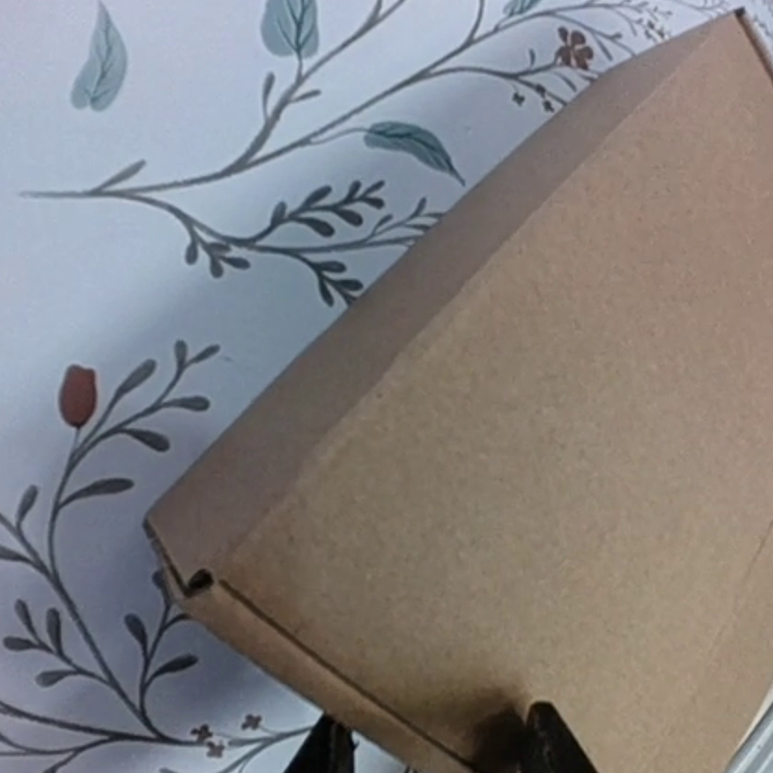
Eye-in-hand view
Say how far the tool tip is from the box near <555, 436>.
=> 52 mm
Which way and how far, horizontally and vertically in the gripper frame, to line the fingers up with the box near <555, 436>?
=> right by 18 mm, up by 41 mm
